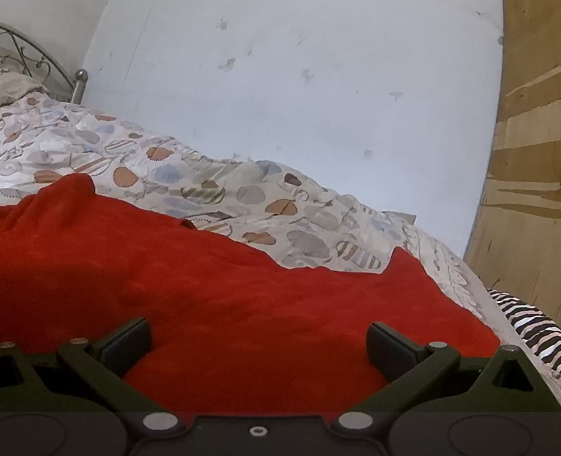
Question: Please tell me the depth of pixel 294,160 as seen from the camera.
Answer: It's 1470 millimetres away.

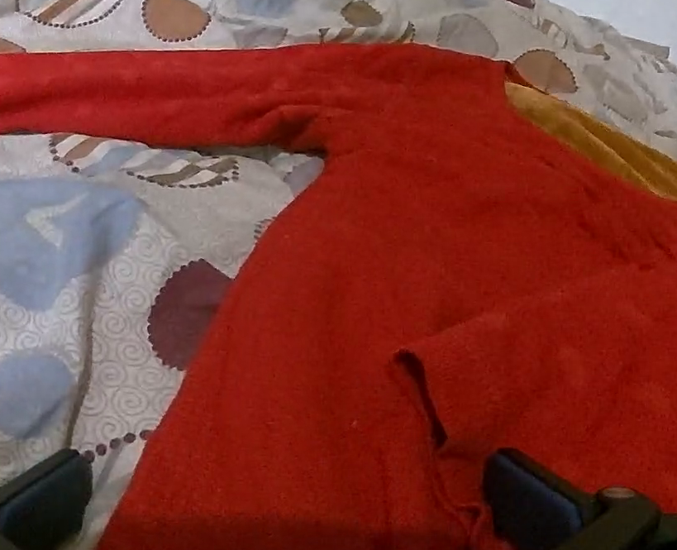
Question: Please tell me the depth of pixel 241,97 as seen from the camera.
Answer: It's 280 millimetres away.

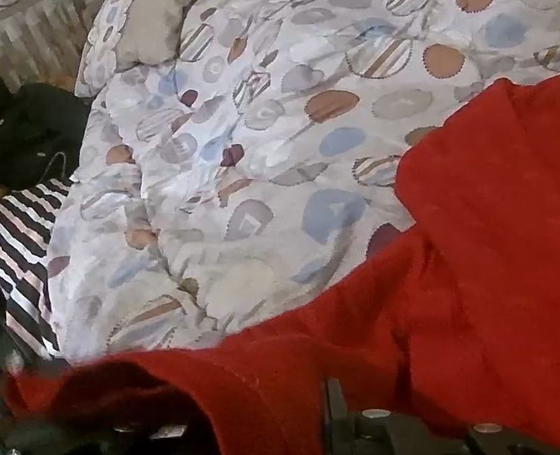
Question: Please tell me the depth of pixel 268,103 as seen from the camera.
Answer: It's 603 millimetres away.

